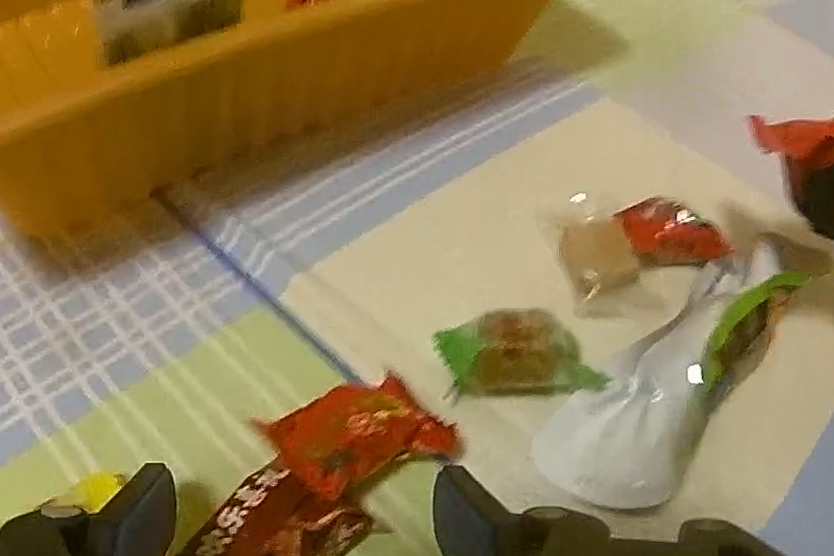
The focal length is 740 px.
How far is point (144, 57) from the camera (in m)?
0.182
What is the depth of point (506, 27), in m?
0.266
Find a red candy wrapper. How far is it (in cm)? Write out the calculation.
Location: (355, 431)
Edge pixels: (284, 464), (423, 409)
Span in the image = √((423 − 284)² + (464 − 409)²) = 149 px
Real span ≈ 3.6 cm
Depth = focal length × real span / span in the image = 740 × 3.6 / 149 = 17.9 cm
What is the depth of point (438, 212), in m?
0.238
